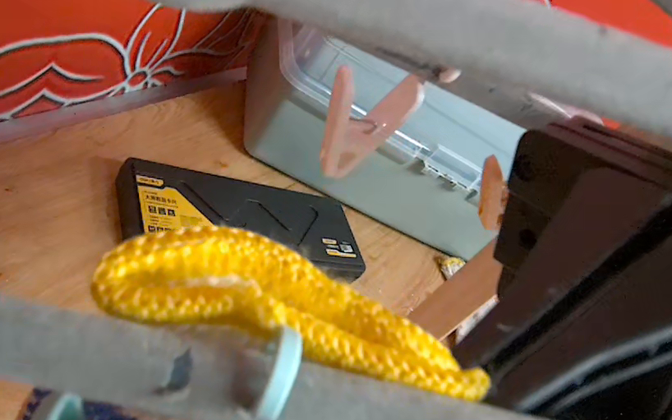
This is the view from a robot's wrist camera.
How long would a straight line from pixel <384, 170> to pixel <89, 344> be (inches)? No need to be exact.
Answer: My estimate is 21 in.
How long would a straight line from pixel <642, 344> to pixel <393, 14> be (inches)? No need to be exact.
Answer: My estimate is 3 in.
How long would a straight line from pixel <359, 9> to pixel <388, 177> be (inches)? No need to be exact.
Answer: My estimate is 21 in.
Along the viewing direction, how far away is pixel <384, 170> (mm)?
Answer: I'd estimate 607 mm.
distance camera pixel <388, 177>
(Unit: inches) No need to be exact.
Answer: Maybe 24 in.
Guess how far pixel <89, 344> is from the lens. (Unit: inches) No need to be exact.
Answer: It's 3 in away.
